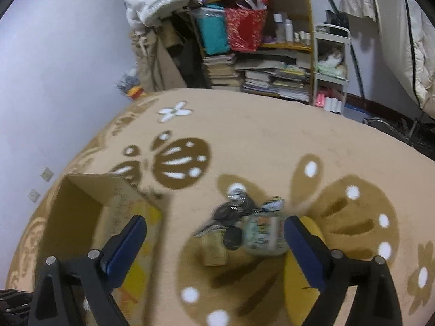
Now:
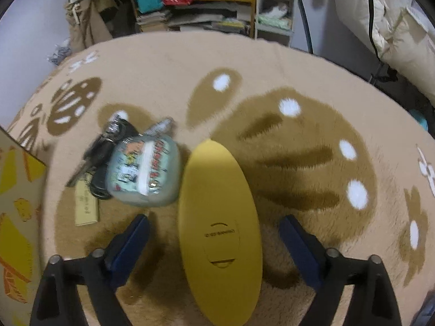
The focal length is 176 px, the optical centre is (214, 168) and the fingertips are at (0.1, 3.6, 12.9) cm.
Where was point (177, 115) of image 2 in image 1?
[283, 194]
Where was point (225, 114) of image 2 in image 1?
[315, 197]
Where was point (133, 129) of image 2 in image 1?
[251, 201]
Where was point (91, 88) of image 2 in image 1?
[200, 151]
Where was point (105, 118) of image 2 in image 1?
[224, 186]
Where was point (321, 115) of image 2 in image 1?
[371, 196]
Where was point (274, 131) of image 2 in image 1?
[342, 211]
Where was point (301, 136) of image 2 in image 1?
[357, 213]
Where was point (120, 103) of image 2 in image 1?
[236, 175]
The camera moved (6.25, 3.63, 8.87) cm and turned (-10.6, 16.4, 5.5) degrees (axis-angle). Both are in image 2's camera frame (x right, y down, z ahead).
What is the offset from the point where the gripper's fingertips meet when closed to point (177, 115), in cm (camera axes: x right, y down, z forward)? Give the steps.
Match in image 1: (283, 194)
Lens distortion: too large to triangulate
Depth by eye ≈ 15.5 cm
Right of the camera ≈ -3.4 cm
Down from the camera ≈ -4.9 cm
Offset = (right, down, depth) - fingertips = (-3.4, -4.9, 15.5) - (0.1, 3.6, 12.9) = (-3.5, -8.5, 2.6) cm
Would closing now pinch that exact spot? no
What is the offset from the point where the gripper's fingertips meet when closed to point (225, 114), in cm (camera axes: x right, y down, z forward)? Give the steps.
Match in image 1: (315, 197)
Lens distortion: too large to triangulate
Depth by eye ≈ 15.2 cm
Right of the camera = (x - centre x) * depth / focal length = (225 - 214) * 15.2 / 176 = 0.9 cm
Down from the camera = (y - centre y) * depth / focal length = (114 - 168) * 15.2 / 176 = -4.7 cm
Offset = (right, down, depth) - fingertips = (0.9, -4.7, 15.2) - (0.1, 3.6, 12.9) = (0.8, -8.3, 2.3) cm
Would closing now pinch that exact spot? no
